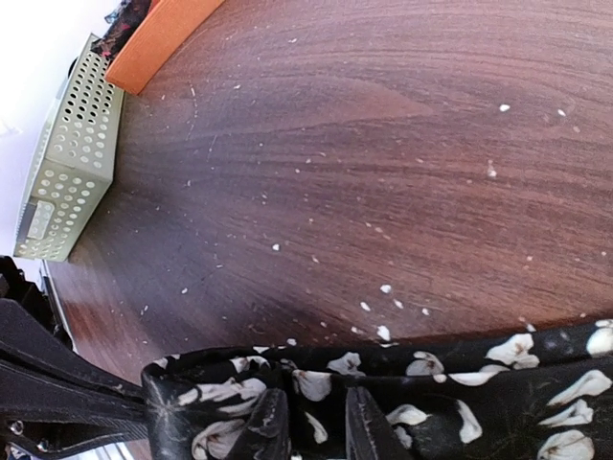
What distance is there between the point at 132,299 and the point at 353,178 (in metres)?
0.189

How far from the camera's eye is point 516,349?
0.078m

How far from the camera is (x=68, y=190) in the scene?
10.51 inches

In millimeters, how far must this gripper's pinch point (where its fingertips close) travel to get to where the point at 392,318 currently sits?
38

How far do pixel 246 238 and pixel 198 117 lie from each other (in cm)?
11.4

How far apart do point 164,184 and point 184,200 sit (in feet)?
0.125

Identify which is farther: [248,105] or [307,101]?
[248,105]

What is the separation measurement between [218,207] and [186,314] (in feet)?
0.210

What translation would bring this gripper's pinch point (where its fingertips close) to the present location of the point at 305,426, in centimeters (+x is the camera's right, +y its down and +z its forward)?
(-0.4, 1.7, 1.0)

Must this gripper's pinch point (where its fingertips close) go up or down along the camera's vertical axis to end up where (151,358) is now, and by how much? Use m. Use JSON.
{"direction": "down", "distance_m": 0.031}

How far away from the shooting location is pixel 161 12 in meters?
0.242

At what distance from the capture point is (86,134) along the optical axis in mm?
279

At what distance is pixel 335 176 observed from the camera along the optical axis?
0.438 feet

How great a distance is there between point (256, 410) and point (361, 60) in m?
0.148

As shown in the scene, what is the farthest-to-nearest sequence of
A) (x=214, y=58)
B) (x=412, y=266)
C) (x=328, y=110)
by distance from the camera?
(x=214, y=58), (x=328, y=110), (x=412, y=266)

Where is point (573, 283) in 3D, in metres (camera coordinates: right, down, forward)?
(0.078, 0.016, 0.074)

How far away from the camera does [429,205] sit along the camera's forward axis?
10.7 cm

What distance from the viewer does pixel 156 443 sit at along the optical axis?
0.075 m

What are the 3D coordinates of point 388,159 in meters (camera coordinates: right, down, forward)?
(0.030, -0.026, 0.121)

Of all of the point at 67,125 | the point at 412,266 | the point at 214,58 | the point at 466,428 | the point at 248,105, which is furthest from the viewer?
the point at 67,125

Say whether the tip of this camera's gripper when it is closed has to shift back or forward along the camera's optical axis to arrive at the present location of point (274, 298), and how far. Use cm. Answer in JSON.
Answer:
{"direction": "forward", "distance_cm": 4.5}

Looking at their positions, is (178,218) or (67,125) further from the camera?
(67,125)

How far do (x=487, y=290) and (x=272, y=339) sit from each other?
0.288ft

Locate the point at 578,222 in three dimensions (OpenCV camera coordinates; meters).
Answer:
(0.082, -0.002, 0.076)

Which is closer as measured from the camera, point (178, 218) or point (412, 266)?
point (412, 266)

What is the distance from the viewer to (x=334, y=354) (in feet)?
0.363

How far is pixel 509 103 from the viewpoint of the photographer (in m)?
0.096
